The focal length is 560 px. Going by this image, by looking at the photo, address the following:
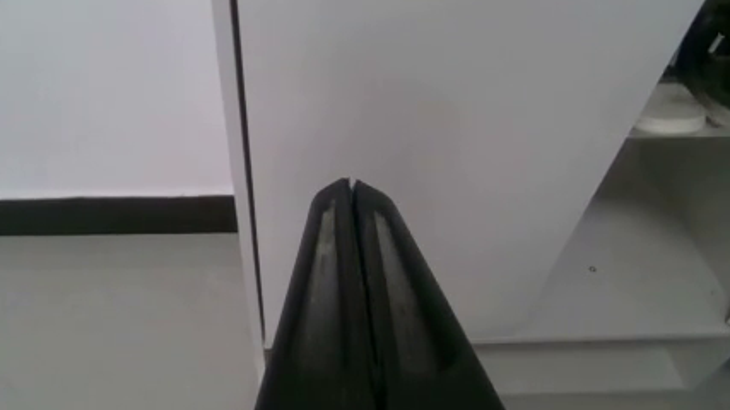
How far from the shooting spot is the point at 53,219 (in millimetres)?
560

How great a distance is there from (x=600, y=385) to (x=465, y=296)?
0.259 meters

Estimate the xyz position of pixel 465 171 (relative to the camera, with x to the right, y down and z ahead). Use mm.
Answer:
(51, -17, 302)

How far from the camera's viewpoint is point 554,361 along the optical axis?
1.832 feet

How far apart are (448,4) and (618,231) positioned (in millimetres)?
370

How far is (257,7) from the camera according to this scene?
8.64 inches

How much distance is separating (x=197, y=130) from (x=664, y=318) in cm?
44.0

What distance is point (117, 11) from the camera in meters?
0.430

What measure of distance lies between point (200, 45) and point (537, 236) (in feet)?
1.006

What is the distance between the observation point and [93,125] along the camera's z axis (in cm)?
49.9

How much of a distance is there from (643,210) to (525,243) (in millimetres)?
248

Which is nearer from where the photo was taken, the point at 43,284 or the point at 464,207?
the point at 464,207

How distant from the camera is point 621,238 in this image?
1.722 feet

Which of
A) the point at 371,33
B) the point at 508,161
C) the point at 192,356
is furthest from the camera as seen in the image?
the point at 192,356

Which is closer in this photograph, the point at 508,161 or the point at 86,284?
the point at 508,161

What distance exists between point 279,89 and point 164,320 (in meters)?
0.375

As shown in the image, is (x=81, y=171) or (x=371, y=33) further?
(x=81, y=171)

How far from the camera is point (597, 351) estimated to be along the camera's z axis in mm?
569

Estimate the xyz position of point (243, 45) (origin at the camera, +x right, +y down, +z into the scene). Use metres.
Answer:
(-0.052, -0.067, 0.230)

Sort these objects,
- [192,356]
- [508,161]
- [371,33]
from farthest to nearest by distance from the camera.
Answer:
[192,356] → [508,161] → [371,33]

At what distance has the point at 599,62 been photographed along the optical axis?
26.2 cm

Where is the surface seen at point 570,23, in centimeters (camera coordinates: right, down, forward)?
(8.5, -7.6, 24.5)

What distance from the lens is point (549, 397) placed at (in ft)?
1.815
